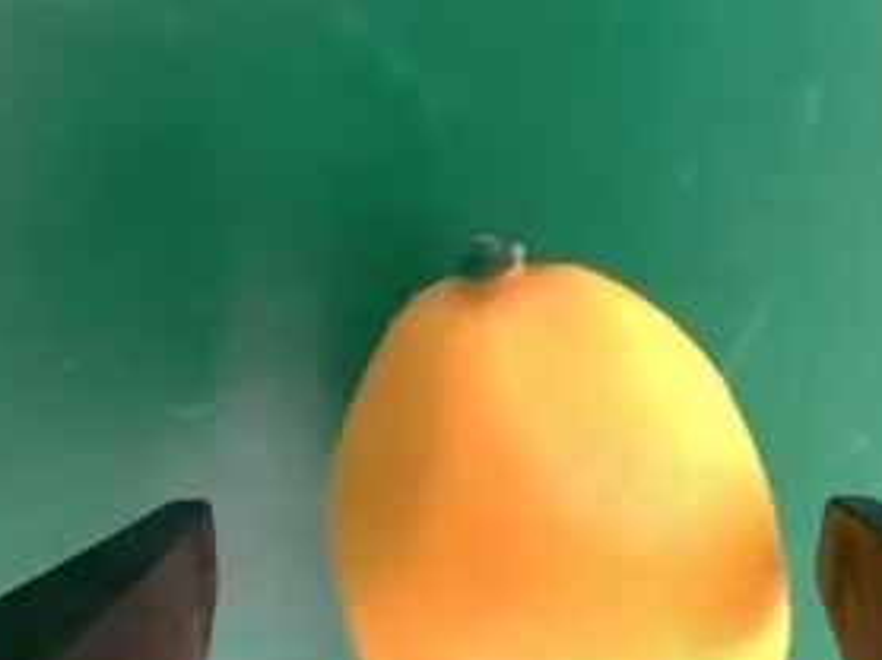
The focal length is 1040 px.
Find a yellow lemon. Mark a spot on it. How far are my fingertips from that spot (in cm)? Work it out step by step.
Where the fingertips would meet: at (535, 542), depth ≈ 10.9 cm
Yellow lemon: at (559, 550), depth ≈ 10.5 cm
Ahead = object depth − fingertip depth = 10.5 − 10.9 = -0.4 cm
Right of the fingertips ≈ 0.2 cm
Down from the fingertips ≈ 0.0 cm
Distance = √(ahead² + right² + down²) = √((-0.4)² + 0.2² + 0.0²) = 0.4 cm
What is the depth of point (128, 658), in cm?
8.1
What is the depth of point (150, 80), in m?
0.12
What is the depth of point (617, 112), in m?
0.14
